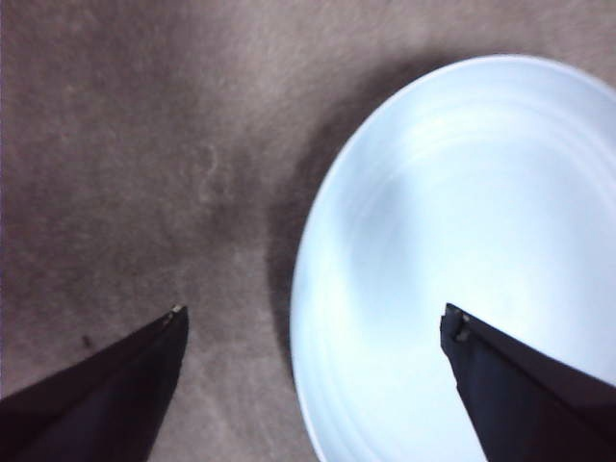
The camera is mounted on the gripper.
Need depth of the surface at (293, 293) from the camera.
~16 centimetres
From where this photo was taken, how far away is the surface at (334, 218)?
~17 centimetres
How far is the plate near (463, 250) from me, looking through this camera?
~19 centimetres
